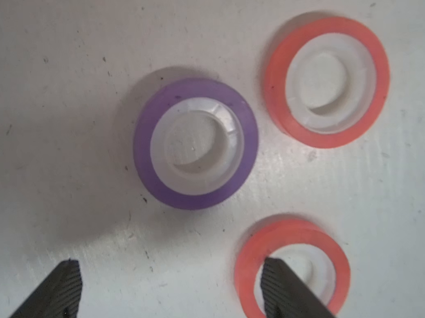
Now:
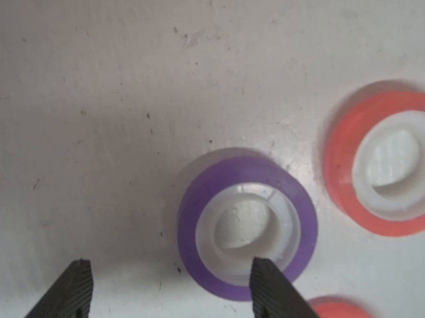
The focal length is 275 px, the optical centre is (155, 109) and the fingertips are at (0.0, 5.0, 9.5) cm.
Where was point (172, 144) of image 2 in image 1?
[128, 83]
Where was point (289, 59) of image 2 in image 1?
out of view
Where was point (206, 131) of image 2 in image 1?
[157, 69]
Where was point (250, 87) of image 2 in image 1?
[192, 26]
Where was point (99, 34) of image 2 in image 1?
out of view
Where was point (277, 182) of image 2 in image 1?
[220, 96]
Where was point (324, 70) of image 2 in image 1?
[254, 6]
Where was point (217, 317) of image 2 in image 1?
[184, 242]
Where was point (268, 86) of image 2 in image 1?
[207, 24]
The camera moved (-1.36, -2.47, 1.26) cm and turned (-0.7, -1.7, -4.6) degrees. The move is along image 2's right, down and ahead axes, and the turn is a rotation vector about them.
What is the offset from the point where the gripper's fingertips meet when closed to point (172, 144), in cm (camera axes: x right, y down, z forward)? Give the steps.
Same point in image 1: (128, 83)
Lens distortion: small
Corrected for the turn = (128, 83) rotated by (0.7, 1.7, 4.6) degrees = (138, 78)
Disparity in y = 78 - 144 = -66 px
Pixels from centre = 78 - 109 = -31 px
Depth = (focal length * move down - pixels from centre * move ahead) / disparity = (275 * (-2.47) - (-31) * 1.26) / (-66) = (-679.25 - (-39.06)) / (-66) = -640.19 / (-66) = 9.7 cm
Right of the camera = (x - centre x) * depth / focal length = (172 - 155) * 9.7 / 275 = 0.6 cm
Down from the camera = (y - centre y) * depth / focal length = (144 - 109) * 9.7 / 275 = 1.2 cm
From the fingertips = (right, down, depth) - fingertips = (0.6, 1.2, 9.7) - (0.0, 5.0, 9.5) = (0.6, -3.8, 0.2) cm
Between the fingers? no
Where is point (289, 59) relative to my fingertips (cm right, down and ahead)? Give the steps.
Same point in image 1: out of view, so can't triangulate
Depth by eye: about 10.0 cm
Right of the camera = (x - centre x) * depth / focal length = (289 - 155) * 10.0 / 275 = 4.9 cm
Down from the camera = (y - centre y) * depth / focal length = (59 - 109) * 10.0 / 275 = -1.8 cm
From the fingertips = (right, down, depth) - fingertips = (4.9, -1.8, 10.0) - (0.0, 5.0, 9.5) = (4.9, -6.8, 0.5) cm
Between the fingers? no
